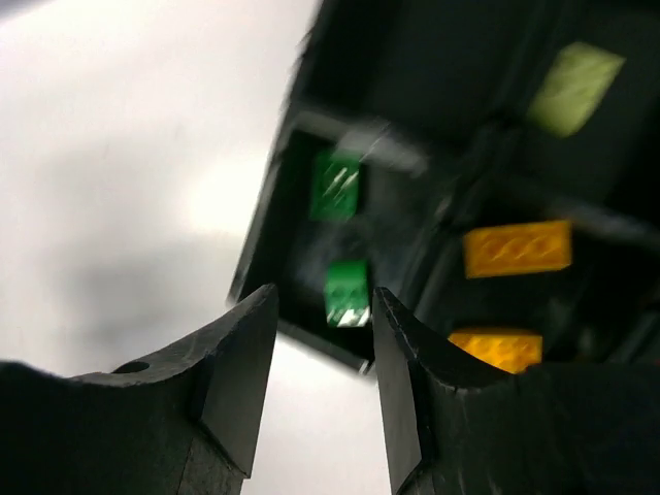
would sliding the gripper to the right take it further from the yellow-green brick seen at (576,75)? Nope.
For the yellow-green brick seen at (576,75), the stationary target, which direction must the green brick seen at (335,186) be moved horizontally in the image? right
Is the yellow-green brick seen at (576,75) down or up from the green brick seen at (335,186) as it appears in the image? up
